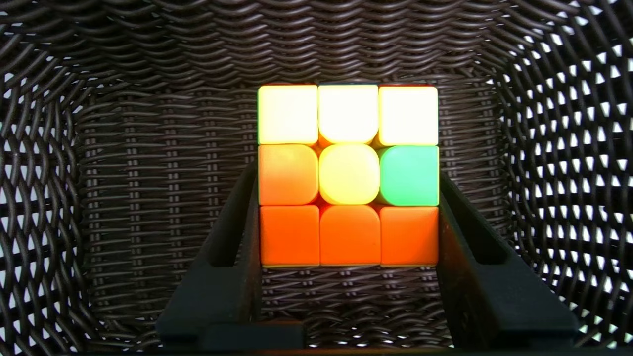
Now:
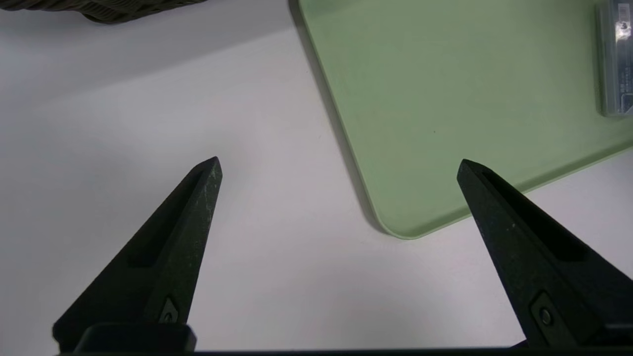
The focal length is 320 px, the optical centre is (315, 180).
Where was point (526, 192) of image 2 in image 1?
out of view
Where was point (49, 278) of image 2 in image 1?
out of view
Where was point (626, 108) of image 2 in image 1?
out of view
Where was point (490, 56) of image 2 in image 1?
out of view
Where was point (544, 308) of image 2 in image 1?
on the gripper
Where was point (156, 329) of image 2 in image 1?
on the gripper
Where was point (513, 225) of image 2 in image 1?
on the gripper
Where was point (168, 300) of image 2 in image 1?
on the gripper
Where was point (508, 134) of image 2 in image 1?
out of view
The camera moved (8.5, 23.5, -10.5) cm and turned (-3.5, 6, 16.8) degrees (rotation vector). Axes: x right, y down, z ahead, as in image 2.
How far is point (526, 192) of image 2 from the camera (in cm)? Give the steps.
In image 1: out of view, so can't triangulate
Depth by eye ≈ 31.7 cm
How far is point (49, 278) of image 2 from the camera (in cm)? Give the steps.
In image 1: out of view, so can't triangulate
Depth by eye ≈ 25.9 cm
